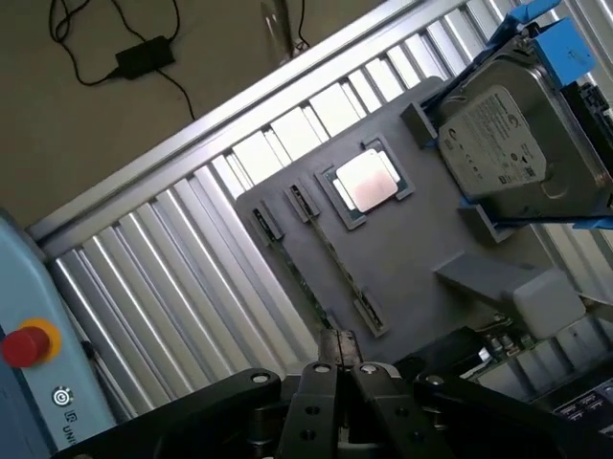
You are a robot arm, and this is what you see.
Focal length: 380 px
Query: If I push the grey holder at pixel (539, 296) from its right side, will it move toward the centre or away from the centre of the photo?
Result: Toward the centre
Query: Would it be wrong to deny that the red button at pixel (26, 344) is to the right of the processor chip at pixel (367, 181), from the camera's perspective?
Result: No
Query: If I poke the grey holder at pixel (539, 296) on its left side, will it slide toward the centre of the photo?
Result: No
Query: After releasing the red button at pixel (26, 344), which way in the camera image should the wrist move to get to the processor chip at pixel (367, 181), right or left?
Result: Right
